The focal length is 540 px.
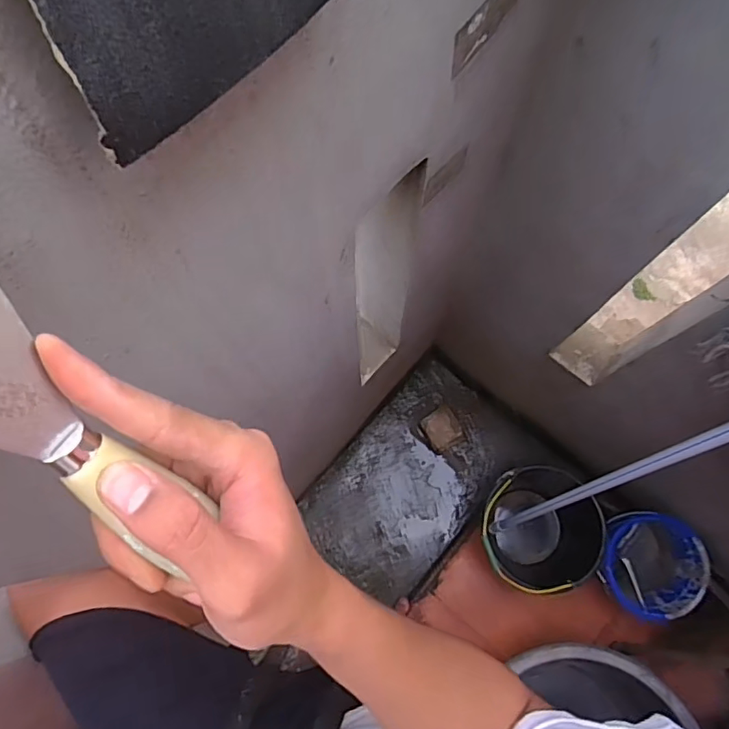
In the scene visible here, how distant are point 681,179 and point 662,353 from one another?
33.8 cm

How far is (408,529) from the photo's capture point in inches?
59.16

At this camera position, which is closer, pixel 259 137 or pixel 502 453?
pixel 259 137

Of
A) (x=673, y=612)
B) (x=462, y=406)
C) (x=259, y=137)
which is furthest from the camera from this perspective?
(x=462, y=406)

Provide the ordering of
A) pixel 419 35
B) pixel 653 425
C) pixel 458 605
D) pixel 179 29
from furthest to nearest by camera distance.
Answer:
pixel 458 605 → pixel 653 425 → pixel 419 35 → pixel 179 29

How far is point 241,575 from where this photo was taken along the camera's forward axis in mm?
187

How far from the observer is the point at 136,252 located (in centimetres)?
27.2

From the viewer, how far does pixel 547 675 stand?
49.10 inches

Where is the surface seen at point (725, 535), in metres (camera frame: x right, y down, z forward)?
(0.781, 0.369, 1.167)

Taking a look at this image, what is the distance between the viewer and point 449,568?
4.843 feet

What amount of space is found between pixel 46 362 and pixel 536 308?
36.96 inches

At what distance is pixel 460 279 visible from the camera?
3.482 feet

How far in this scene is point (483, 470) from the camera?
1553mm

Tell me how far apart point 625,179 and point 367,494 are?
3.687 feet

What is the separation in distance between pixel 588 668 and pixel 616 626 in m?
0.224

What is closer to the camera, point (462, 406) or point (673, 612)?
point (673, 612)

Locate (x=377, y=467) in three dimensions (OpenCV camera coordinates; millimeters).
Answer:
(37, 298, 1562)

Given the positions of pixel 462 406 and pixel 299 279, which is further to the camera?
pixel 462 406

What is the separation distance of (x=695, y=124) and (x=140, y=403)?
1.909 ft

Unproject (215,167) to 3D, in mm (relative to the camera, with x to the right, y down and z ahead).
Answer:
(-77, -102, 279)

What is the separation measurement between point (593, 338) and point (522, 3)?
0.782 meters

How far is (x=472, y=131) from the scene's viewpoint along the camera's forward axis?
574mm

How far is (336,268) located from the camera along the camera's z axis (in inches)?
20.52
